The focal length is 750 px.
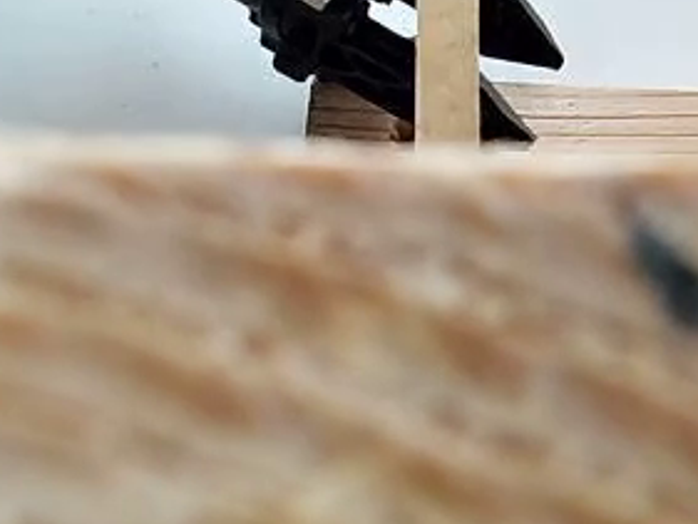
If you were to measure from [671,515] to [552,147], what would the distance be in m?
0.19

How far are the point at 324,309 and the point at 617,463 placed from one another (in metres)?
0.04

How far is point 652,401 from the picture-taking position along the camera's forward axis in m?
0.08

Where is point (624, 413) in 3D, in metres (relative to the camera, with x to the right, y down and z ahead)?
(0.029, 0.016, 0.078)

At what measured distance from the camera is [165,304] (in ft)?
0.27

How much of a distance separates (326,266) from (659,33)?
24.7 centimetres

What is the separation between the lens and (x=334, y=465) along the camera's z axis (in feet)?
0.25

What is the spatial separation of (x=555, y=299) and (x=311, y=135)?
200mm

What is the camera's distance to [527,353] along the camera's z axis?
3.18 inches

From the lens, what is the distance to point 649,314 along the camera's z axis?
0.271 feet

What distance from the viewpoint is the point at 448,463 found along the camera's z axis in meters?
0.08

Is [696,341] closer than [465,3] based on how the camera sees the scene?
Yes

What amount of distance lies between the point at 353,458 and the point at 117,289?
1.21 inches

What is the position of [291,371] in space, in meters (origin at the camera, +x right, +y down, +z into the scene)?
(-0.006, 0.011, 0.080)

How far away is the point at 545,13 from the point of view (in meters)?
0.29

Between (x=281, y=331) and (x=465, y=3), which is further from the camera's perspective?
(x=465, y=3)

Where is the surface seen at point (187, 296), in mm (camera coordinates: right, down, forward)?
(-17, 4, 84)

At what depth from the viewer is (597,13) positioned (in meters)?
0.28

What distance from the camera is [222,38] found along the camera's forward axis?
0.30m

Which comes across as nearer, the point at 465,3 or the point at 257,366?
the point at 257,366
